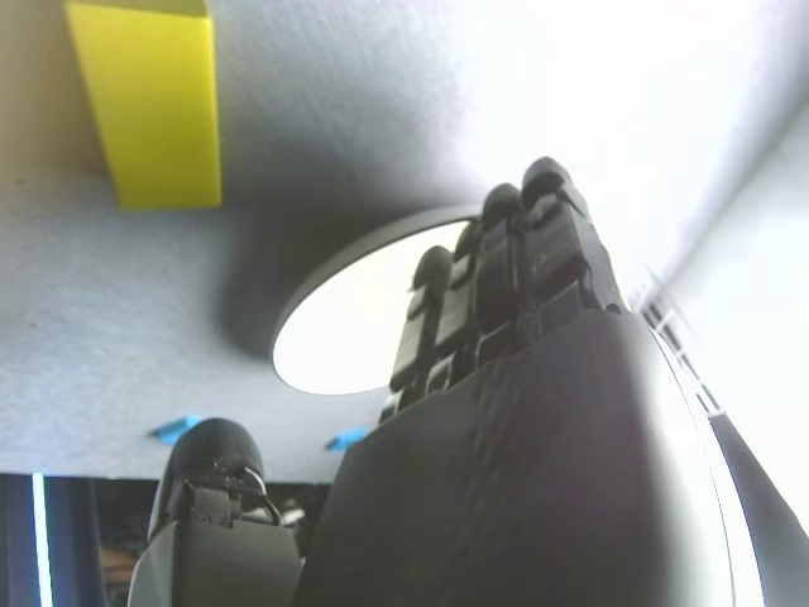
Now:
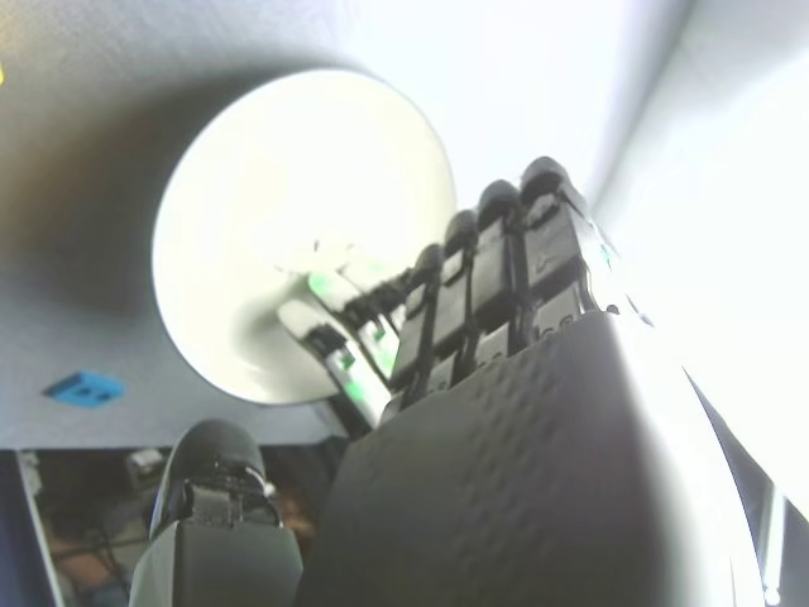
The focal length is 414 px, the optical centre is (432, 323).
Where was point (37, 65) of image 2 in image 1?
[241, 183]
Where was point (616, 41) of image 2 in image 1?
[719, 146]
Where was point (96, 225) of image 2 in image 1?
[244, 302]
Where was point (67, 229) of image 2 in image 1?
[220, 305]
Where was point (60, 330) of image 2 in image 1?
[183, 383]
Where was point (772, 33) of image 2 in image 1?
out of view
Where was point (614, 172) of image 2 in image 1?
[693, 254]
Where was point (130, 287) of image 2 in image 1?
[252, 350]
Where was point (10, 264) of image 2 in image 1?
[165, 332]
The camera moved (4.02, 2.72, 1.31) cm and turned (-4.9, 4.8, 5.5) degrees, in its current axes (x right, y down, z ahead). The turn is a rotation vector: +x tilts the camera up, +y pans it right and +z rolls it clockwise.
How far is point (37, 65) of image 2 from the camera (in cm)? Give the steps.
Match in image 1: (241, 183)
Lens distortion: too large to triangulate
Depth by eye ≈ 13.1 cm
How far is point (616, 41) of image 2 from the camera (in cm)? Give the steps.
Match in image 1: (719, 146)
Lens distortion: small
With the camera's turn undone = (719, 146) rotated by (4.9, -4.8, -5.5) degrees = (662, 88)
Parallax in y = 88 - 41 = 47 px
Pixels from centre = 88 - 323 = -235 px
Depth = (focal length · move down - pixels from centre · move ahead) / parallax = (414 · 2.72 - (-235) · 1.31) / 47 = (1126.08 - (-307.85)) / 47 = 1433.93 / 47 = 30.5 cm
